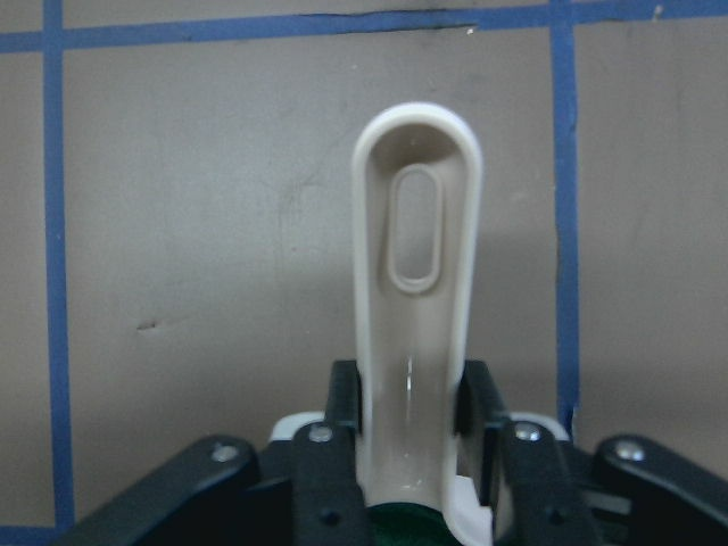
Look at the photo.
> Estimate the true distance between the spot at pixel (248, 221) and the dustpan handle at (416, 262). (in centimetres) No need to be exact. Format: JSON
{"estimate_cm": 8}
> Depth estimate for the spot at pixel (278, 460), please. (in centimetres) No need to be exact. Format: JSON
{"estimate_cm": 11}
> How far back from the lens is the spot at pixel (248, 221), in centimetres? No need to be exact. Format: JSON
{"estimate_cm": 24}
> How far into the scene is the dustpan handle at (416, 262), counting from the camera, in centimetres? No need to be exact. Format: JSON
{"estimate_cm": 24}
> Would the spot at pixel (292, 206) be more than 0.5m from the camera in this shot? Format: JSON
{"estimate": false}
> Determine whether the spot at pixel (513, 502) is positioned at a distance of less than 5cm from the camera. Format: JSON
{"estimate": false}
